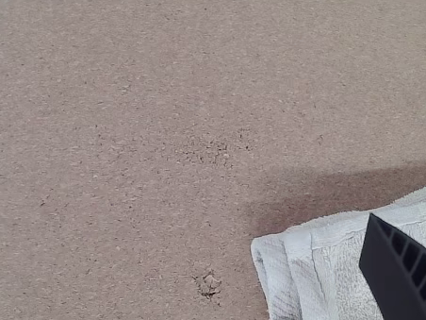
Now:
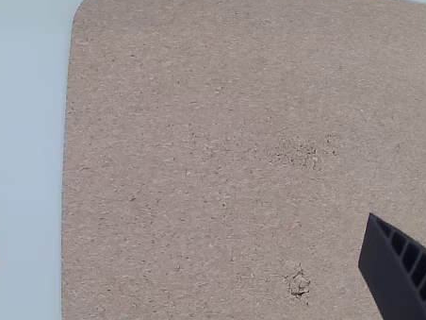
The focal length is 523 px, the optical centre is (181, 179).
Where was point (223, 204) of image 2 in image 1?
[130, 206]
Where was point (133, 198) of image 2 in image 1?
[43, 203]
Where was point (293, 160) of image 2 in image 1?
[202, 157]
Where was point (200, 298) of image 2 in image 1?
[109, 300]
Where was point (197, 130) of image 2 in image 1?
[104, 132]
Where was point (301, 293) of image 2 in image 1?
[211, 293]
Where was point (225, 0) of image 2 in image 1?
out of view
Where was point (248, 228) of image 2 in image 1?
[155, 230]
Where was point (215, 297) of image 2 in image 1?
[124, 299]
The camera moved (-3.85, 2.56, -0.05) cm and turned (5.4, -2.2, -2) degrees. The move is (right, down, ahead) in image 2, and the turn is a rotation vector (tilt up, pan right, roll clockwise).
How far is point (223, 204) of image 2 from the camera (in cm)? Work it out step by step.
Match in image 1: (130, 206)
Lens distortion: small
With the camera's turn undone = (130, 206) rotated by (-5.4, 2.2, 2) degrees = (148, 254)
Shift in x = 148 - 223 = -75 px
Pixels from centre = 148 - 181 = -33 px
Depth = (focal length · move right - pixels from centre · move ahead) / shift = (523 · (-3.85) - (-33) · (-0.05)) / (-75) = (-2013.55 - 1.65) / (-75) = -2015.2 / (-75) = 26.9 cm
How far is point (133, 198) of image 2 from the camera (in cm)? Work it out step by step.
Match in image 1: (43, 203)
Lens distortion: too large to triangulate
Depth ≈ 26.5 cm
